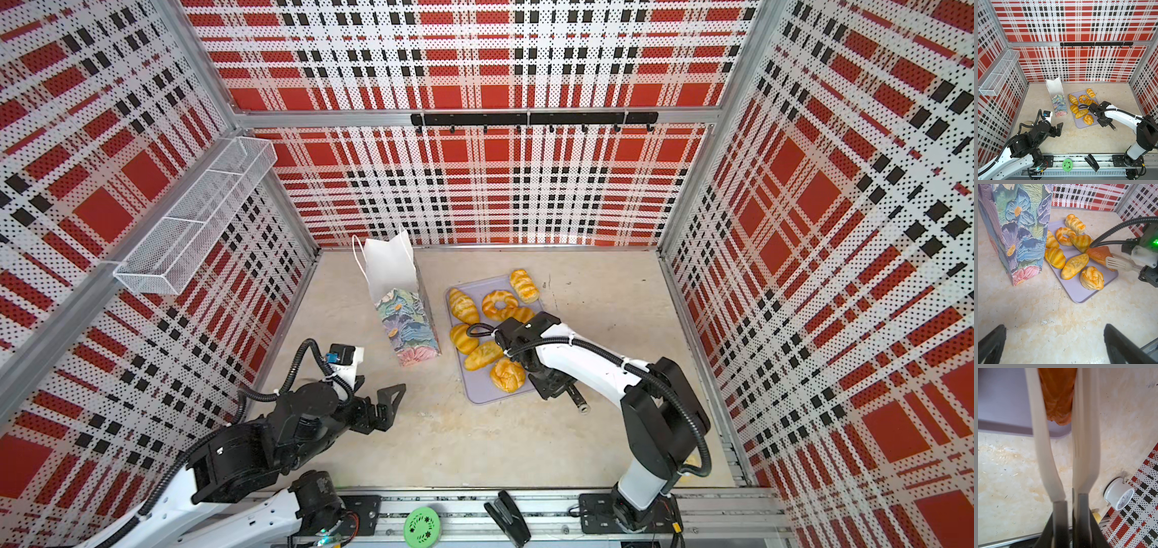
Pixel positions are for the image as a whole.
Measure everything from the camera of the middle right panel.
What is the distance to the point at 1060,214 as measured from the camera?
579 mm

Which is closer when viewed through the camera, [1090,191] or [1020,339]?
[1020,339]

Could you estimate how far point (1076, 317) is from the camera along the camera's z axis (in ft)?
1.103

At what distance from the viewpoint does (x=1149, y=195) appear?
0.682 meters

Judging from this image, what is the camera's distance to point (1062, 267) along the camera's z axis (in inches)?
15.10

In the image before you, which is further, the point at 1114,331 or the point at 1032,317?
the point at 1032,317

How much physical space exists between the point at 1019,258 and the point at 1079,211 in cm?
57.0

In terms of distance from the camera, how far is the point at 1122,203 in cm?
80.4

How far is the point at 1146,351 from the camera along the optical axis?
364 mm

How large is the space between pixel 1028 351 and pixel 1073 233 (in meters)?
0.456

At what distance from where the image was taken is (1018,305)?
0.944ft

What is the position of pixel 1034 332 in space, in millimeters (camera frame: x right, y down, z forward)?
(-94, 153, 273)

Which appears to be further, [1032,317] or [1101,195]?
[1101,195]

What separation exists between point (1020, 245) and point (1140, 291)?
51.8cm

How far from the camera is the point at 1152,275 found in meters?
0.285

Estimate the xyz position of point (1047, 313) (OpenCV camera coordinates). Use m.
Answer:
(-0.064, 0.114, 0.309)

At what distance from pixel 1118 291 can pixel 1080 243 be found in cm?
24.4

